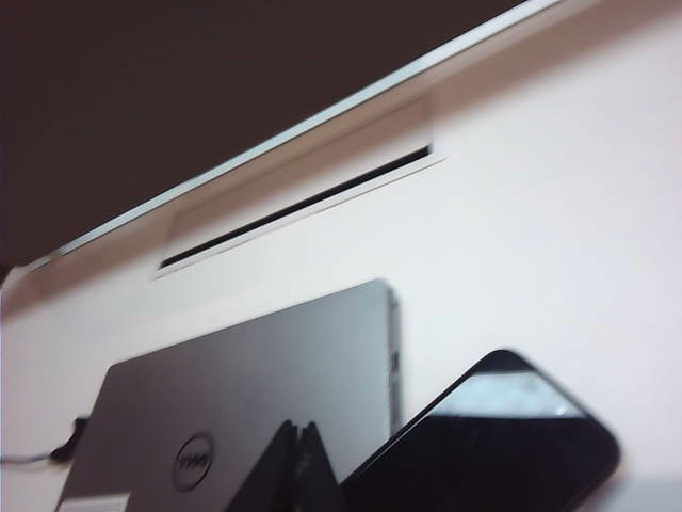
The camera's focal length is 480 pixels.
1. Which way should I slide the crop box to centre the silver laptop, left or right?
left
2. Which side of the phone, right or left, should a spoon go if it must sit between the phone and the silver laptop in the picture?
left
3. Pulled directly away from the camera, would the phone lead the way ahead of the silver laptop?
no
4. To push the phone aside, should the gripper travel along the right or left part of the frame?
right
